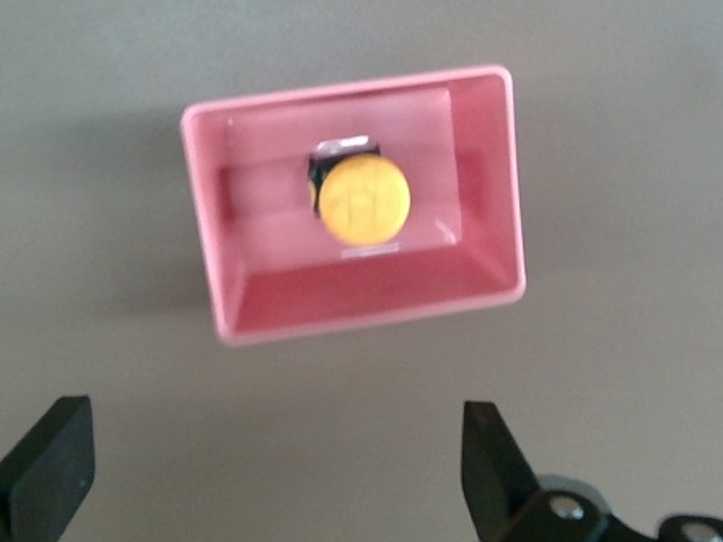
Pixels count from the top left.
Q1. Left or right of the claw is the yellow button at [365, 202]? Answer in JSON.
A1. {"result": "right"}

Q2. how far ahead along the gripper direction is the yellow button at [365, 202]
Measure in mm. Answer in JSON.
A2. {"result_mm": 109}

